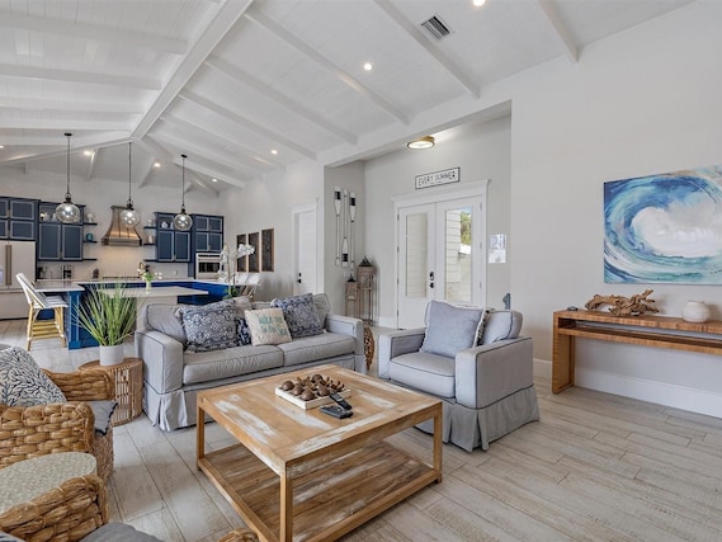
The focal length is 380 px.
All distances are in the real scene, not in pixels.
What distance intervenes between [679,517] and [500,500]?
852 mm

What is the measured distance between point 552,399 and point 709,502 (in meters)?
1.52

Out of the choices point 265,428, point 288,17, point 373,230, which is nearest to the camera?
point 265,428

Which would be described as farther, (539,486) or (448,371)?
(448,371)

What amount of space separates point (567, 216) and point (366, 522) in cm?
350

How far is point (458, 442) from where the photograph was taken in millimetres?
2604

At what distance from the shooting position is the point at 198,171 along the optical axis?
9402mm

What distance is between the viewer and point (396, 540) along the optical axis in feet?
5.74

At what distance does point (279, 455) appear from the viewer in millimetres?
1583

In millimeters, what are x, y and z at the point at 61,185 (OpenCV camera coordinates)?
(-7121, -2020, 8867)

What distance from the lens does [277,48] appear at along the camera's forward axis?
4.40 meters

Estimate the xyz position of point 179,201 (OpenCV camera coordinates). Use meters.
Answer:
(-5.07, -1.95, 10.51)

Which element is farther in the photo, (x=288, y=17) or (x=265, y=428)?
(x=288, y=17)

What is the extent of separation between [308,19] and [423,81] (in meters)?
1.50

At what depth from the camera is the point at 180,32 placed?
4151mm

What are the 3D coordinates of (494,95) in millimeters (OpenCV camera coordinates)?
(1556, -2050, 4516)

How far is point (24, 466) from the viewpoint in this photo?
1.42 m

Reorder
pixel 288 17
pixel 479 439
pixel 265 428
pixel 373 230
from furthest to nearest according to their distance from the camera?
pixel 373 230
pixel 288 17
pixel 479 439
pixel 265 428

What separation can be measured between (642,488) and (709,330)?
1.52 m

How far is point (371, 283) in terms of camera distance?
7391 millimetres

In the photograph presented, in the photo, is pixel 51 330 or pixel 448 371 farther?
pixel 51 330

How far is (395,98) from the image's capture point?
16.6 feet

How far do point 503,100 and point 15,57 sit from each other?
18.1ft
